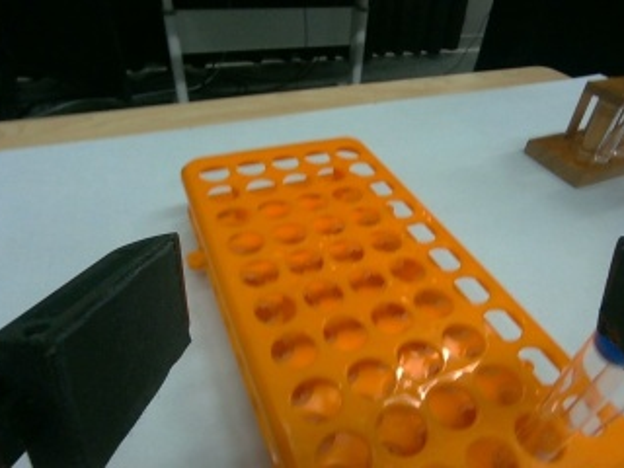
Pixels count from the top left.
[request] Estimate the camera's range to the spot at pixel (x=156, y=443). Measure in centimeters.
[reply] 18.7 cm
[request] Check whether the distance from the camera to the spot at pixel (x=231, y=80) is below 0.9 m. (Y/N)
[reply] N
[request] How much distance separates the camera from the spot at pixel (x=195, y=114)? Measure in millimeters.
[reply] 466 mm
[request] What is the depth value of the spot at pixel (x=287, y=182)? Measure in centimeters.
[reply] 26.3 cm
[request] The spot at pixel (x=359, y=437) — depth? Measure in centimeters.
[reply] 14.3 cm
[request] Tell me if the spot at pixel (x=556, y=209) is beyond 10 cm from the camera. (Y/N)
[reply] Y
